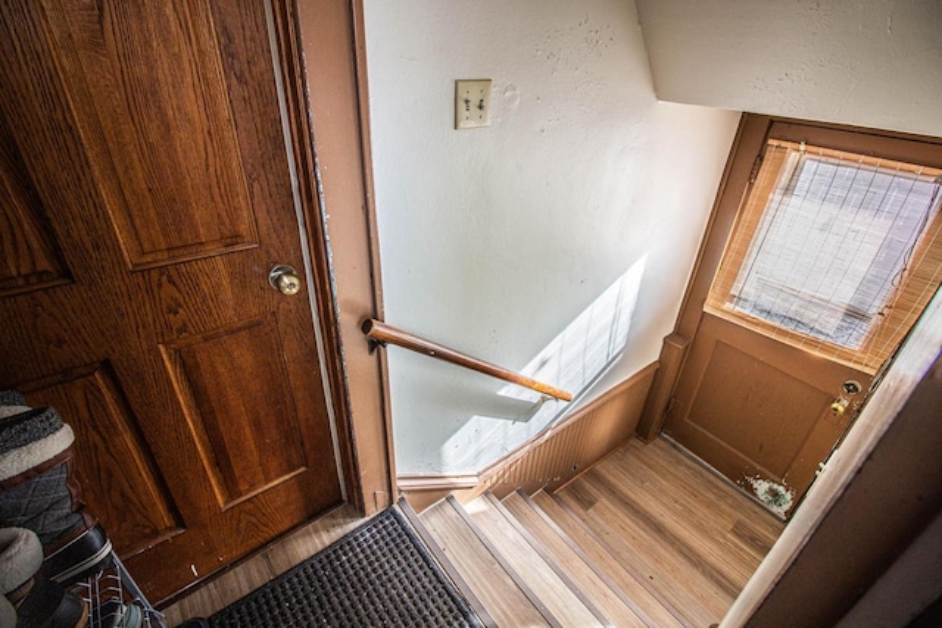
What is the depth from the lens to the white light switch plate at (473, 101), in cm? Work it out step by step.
Opposite edges: (473, 79), (473, 128)
Real span across the view ≈ 13.4 cm
Span in pixels = 128 − 79 = 49 px
Focal length ≈ 440 px
Distance from the camera = focal length × real span ÷ span in pixels = 440 × 13.4 ÷ 49 = 120.3 cm
